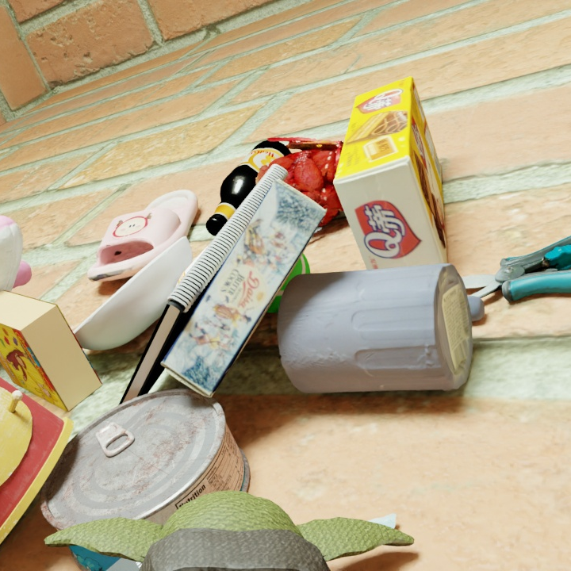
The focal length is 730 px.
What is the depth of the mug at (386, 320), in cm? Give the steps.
Opposite edges: (277, 331), (472, 326)
Physical span ≈ 13.3 cm
Span in the image = √((472 - 277)² + (331 - 326)²) = 195 px
Depth = focal length · physical span / span in the image = 730 · 13.3 / 195 = 49.8 cm
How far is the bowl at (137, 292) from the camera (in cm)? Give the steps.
Opposite edges: (81, 346), (191, 250)
Physical span ≈ 13.9 cm
Span in the image = √((191 - 81)² + (346 - 250)²) = 146 px
Depth = focal length · physical span / span in the image = 730 · 13.9 / 146 = 69.5 cm
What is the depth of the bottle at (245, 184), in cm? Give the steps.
Opposite edges: (284, 139), (205, 226)
Physical span ≈ 14.0 cm
Span in the image = √((284 - 205)² + (226 - 139)²) = 118 px
Depth = focal length · physical span / span in the image = 730 · 14.0 / 118 = 86.6 cm
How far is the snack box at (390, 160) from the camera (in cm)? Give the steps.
Opposite edges: (363, 93), (413, 266)
Physical span ≈ 16.3 cm
Span in the image = √((413 - 363)² + (266 - 93)²) = 180 px
Depth = focal length · physical span / span in the image = 730 · 16.3 / 180 = 66.1 cm
